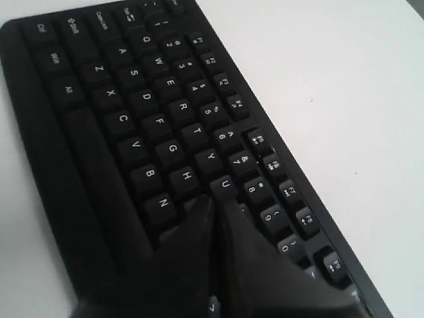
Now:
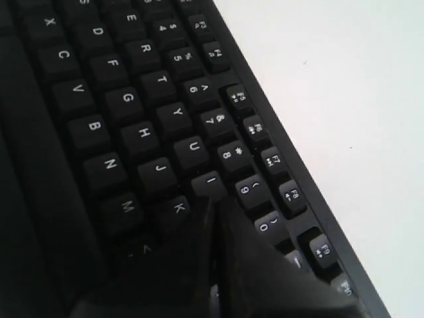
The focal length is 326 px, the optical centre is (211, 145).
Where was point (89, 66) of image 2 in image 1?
[140, 124]
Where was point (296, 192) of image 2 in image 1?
[310, 217]
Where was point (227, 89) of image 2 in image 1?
[248, 134]
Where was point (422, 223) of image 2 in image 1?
[422, 237]
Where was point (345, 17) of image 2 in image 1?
[345, 55]
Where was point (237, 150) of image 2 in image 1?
[260, 184]
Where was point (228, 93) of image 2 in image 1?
[250, 137]
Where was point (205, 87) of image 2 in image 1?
[231, 133]
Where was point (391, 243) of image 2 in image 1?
[395, 256]
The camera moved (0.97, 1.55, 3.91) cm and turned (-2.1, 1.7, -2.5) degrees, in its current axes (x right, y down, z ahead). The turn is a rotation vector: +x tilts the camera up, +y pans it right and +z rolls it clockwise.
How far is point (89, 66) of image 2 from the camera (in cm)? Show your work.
In image 1: (140, 124)
Lens distortion: small
Corrected for the turn = (140, 124) rotated by (2.1, -1.7, 2.5) degrees = (131, 108)
Shift in x = 131 − 89 = 42 px
Pixels from centre = 131 − 211 = -80 px
Depth = (focal length × move right − pixels from centre × move ahead) ÷ shift = (326 × 0.97 − (-80) × 3.91) ÷ 42 = (316.22 − (-312.8)) ÷ 42 = 629.02 ÷ 42 = 15.0 cm
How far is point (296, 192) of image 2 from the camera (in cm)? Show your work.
In image 1: (310, 217)
Lens distortion: small
Corrected for the turn = (310, 217) rotated by (2.1, -1.7, 2.5) degrees = (296, 208)
Shift in y = 208 − 192 = 16 px
Pixels from centre = 208 − 145 = 63 px
Depth = (focal length × move down − pixels from centre × move ahead) ÷ shift = (326 × 1.55 − 63 × 3.91) ÷ 16 = (505.3 − 246.33) ÷ 16 = 258.97 ÷ 16 = 16.2 cm
